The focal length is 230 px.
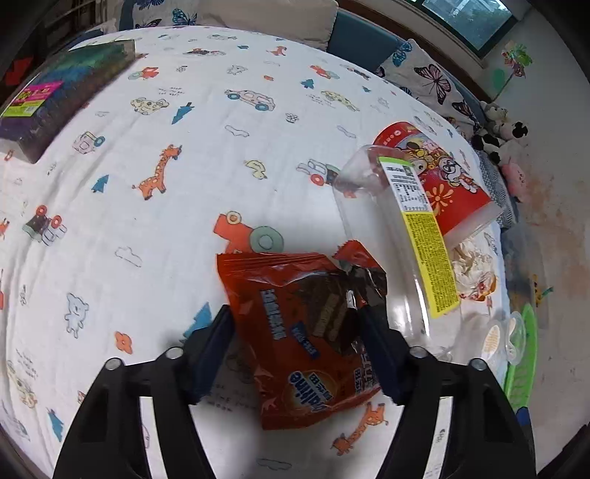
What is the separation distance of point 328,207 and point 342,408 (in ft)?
0.450

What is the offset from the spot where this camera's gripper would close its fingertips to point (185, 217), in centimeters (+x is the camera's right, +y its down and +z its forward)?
(-6.9, -5.6, 0.1)

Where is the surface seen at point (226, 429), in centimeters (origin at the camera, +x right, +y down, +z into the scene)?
(-3.9, 10.3, 9.7)

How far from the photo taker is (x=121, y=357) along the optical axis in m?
0.092

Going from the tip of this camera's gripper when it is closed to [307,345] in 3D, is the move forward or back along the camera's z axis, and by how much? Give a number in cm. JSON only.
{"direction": "back", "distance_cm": 3.0}

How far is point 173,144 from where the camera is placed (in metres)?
0.147

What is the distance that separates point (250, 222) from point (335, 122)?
0.493ft

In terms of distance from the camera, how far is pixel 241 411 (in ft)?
0.341

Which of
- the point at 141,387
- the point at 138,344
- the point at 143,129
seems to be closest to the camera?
the point at 141,387

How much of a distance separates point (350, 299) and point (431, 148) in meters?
0.137

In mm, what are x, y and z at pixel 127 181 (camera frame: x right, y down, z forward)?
(-122, -51, 127)

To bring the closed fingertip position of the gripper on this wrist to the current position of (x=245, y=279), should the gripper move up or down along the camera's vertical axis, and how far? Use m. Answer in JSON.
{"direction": "up", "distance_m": 0.021}

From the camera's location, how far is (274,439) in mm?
102

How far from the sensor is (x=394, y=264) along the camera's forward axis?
0.551 feet

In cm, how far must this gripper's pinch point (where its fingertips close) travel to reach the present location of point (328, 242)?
5.3

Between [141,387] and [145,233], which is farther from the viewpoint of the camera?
[145,233]

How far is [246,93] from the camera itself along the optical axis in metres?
0.188

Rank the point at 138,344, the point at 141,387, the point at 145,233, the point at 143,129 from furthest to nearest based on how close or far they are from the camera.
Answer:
the point at 143,129
the point at 145,233
the point at 138,344
the point at 141,387

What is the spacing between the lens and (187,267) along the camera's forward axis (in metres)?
0.123

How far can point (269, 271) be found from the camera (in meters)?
0.110

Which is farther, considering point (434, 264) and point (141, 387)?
point (434, 264)

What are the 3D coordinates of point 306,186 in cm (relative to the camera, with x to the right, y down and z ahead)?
(0.9, -4.9, 16.7)

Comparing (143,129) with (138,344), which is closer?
(138,344)

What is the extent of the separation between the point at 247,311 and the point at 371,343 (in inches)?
2.31

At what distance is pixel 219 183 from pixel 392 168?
0.374ft

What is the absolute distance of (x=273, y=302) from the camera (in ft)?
0.341

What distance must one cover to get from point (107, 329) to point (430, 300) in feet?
0.599
